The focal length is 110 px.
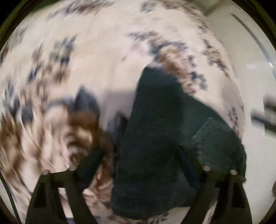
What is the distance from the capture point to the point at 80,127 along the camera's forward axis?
0.133 metres

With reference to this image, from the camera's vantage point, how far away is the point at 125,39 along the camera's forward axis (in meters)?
0.183

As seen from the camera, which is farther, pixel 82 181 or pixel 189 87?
pixel 189 87

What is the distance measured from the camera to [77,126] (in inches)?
5.18

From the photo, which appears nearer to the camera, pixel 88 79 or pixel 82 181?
pixel 82 181

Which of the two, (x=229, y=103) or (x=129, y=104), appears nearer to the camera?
(x=129, y=104)

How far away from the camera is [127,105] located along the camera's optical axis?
162 mm

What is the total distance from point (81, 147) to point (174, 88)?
18.8 centimetres

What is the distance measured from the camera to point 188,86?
8.36 inches

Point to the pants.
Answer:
(155, 138)

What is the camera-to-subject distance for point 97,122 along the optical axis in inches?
5.62

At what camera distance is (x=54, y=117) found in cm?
12.1

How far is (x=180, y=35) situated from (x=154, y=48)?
0.534 feet

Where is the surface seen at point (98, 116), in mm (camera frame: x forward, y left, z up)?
(145, 58, 0)

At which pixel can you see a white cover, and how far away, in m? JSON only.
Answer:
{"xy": [106, 57], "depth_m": 0.164}

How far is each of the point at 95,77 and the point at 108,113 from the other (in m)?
0.063

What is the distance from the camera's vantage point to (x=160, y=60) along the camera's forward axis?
0.652ft

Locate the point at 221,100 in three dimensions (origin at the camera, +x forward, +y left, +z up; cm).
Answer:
(25.9, -26.0, 4.9)

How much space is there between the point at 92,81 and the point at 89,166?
0.414 feet
